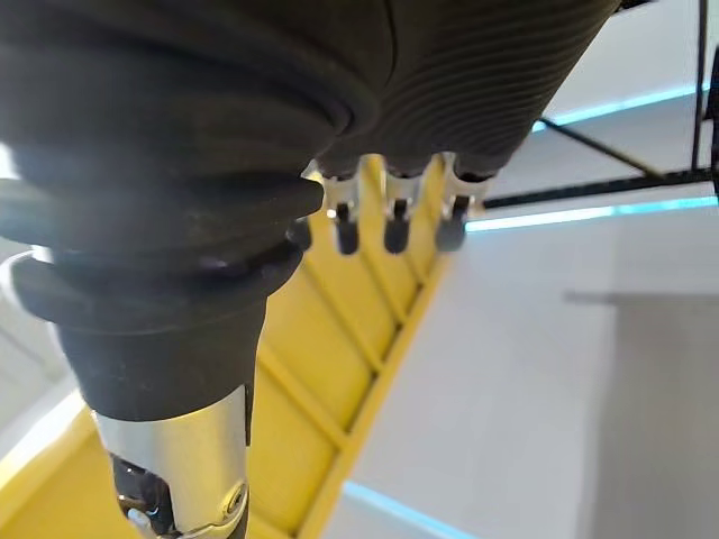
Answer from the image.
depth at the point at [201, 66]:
4.2 cm
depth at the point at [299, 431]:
62.3 cm
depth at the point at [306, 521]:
62.6 cm
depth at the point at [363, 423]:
72.6 cm
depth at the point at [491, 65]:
5.7 cm
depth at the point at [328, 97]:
5.4 cm
